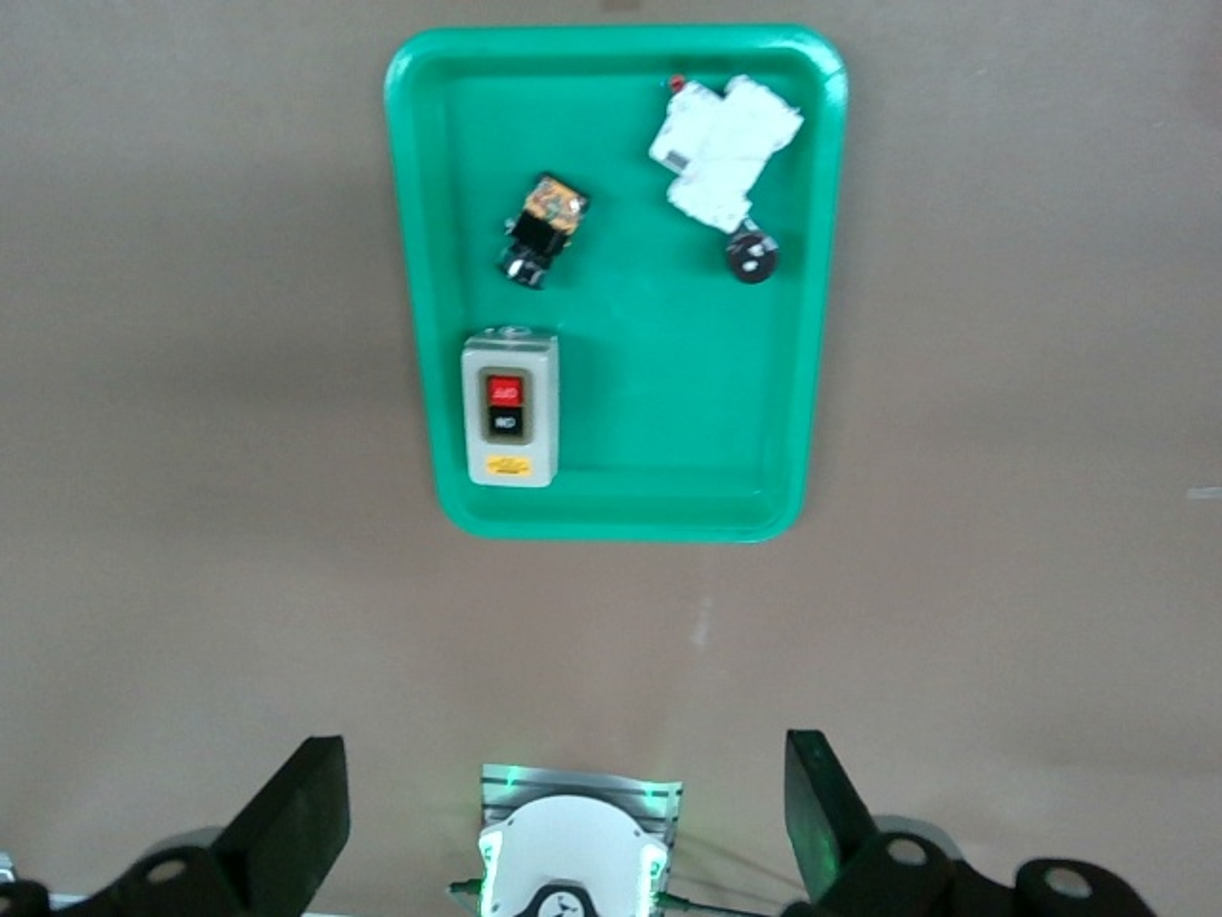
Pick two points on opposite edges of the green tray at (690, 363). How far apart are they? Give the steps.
Physical size ≈ 26.4 cm
Opposite edges: (409, 283), (827, 283)
Apparent size = 827 − 409 = 418 px
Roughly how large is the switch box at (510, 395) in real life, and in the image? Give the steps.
Physical size ≈ 10.6 cm
Opposite edges: (510, 327), (510, 486)
Apparent size = 486 − 327 = 159 px
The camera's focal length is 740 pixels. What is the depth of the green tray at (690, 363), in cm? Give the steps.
Depth = focal length × physical size / apparent size = 740 × 26.4 / 418 = 46.7 cm
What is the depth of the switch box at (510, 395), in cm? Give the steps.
Depth = focal length × physical size / apparent size = 740 × 10.6 / 159 = 49.3 cm
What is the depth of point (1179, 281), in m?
0.47
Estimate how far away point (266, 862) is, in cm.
11.6
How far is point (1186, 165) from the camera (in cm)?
44.1
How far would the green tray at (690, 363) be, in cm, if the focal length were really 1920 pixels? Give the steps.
Depth = focal length × physical size / apparent size = 1920 × 26.4 / 418 = 121.3 cm
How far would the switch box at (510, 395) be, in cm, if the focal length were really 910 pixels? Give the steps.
Depth = focal length × physical size / apparent size = 910 × 10.6 / 159 = 60.7 cm
